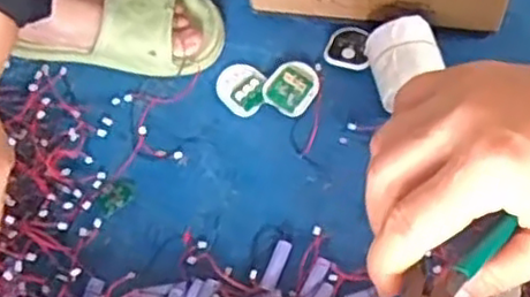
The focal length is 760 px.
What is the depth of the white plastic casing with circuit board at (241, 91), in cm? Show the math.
Endpoints: (241, 63), (241, 118)
True span ≈ 5.9 cm
Span in pixels = 118 − 63 = 55 px
Distance from the camera = focal length × true span / span in pixels = 760 × 5.9 / 55 = 81.5 cm
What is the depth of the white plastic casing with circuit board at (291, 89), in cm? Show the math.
Endpoints: (309, 64), (277, 111)
True span ≈ 6.1 cm
Span in pixels = √((309 − 277)² + (111 − 64)²) = 57 px
Distance from the camera = focal length × true span / span in pixels = 760 × 6.1 / 57 = 81.3 cm
